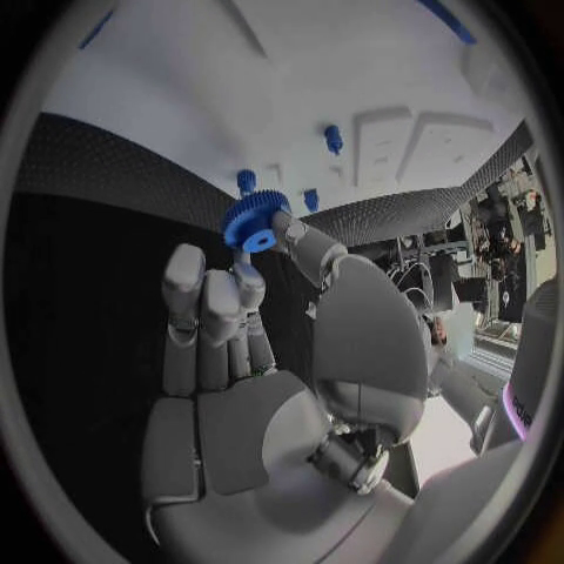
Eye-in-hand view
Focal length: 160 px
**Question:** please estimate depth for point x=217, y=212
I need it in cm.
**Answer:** 24.0cm

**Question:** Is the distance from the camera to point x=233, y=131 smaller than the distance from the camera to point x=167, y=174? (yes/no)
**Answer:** yes

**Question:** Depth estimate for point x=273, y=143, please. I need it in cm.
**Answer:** 12.6cm

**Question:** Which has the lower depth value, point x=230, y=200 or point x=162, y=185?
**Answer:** point x=162, y=185

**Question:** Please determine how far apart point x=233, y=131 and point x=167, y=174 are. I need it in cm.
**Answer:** 8.6cm

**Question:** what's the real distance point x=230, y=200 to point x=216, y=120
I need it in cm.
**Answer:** 12.6cm

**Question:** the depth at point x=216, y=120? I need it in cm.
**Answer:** 9.2cm

